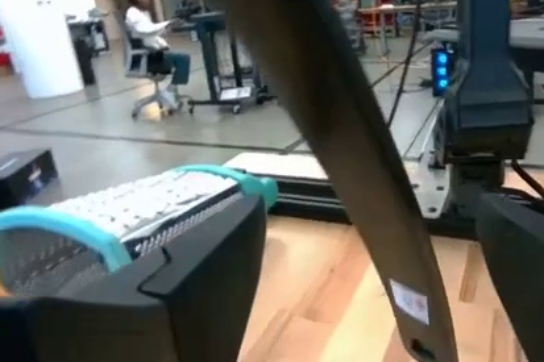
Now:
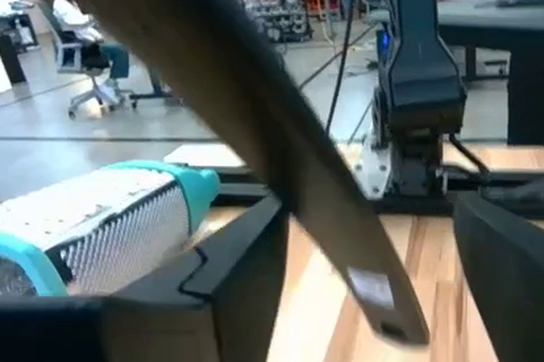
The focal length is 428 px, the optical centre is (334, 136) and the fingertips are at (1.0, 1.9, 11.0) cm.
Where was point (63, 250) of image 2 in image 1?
[139, 243]
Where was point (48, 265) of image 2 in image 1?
[124, 254]
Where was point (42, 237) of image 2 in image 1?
[121, 229]
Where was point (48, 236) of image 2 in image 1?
[126, 228]
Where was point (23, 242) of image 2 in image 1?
[104, 233]
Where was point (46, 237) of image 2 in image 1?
[125, 230]
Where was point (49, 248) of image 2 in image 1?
[126, 239]
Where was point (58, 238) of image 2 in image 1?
[134, 232]
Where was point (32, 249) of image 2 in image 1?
[112, 239]
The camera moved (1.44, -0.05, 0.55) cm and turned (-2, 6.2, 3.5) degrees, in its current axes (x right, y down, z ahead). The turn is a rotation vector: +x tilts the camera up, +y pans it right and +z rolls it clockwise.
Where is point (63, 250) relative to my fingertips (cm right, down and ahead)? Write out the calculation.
In image 1: (139, 243)
Lens distortion: small
With the camera's turn undone = (139, 243) rotated by (2, -6.2, -3.5) degrees = (89, 247)
Disparity in x = 89 - 63 = 26 px
Pixels from centre = 89 - 334 = -245 px
Depth = (focal length · move right - pixels from centre · move ahead) / disparity = (428 · 1.44 - (-245) · 0.55) / 26 = (616.32 - (-134.75)) / 26 = 751.07 / 26 = 28.9 cm
Right of the camera ≈ -18.5 cm
Down from the camera ≈ 7.8 cm
From the fingertips = (right, down, depth) - fingertips = (-18.5, 7.8, 28.9) - (1.0, 1.9, 11.0) = (-19.5, 5.9, 17.9) cm
Between the fingers? no
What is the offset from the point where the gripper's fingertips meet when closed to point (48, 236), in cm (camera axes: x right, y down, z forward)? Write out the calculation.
In image 1: (126, 228)
Lens distortion: small, but there's too little parallax to triangulate reliably
Depth by eye ≈ 28.1 cm
Right of the camera ≈ -19.0 cm
Down from the camera ≈ 6.6 cm
From the fingertips = (right, down, depth) - fingertips = (-19.0, 6.6, 28.1) - (1.0, 1.9, 11.0) = (-20.0, 4.7, 17.1) cm
Between the fingers? no
